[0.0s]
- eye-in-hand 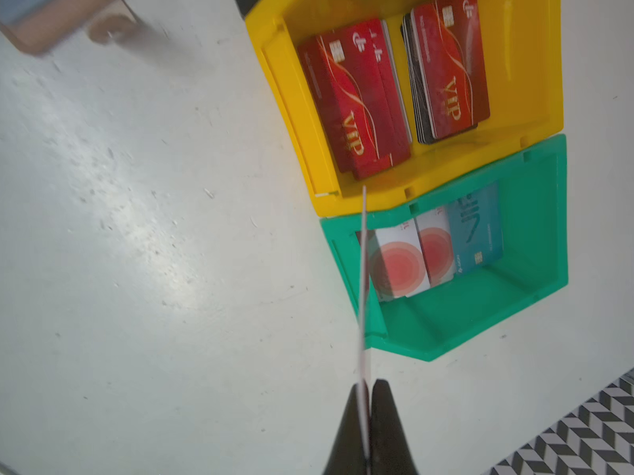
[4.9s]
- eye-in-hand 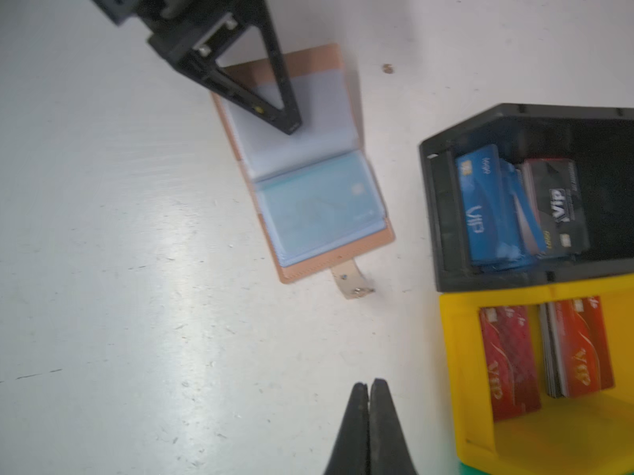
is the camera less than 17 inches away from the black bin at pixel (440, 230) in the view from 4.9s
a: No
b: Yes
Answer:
b
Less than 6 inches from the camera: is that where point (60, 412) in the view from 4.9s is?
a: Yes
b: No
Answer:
b
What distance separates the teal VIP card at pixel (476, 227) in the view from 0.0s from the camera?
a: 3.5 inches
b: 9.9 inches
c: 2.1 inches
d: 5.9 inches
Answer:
b
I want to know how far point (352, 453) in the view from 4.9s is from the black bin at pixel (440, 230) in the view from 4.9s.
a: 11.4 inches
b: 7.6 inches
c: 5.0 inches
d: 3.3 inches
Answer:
b
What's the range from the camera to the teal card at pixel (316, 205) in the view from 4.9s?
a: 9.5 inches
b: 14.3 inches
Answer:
a
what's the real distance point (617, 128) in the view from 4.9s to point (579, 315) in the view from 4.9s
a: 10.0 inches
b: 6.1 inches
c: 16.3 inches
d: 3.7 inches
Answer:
b
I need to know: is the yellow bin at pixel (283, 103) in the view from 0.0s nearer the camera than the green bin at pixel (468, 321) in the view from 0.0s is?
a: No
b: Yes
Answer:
b
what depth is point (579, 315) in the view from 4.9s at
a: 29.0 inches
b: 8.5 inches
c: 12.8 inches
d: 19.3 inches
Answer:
b
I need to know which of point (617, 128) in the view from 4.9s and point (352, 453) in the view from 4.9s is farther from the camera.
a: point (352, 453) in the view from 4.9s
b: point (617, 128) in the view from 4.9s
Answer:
b
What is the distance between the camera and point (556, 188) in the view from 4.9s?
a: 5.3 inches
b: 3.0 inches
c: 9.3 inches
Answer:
c
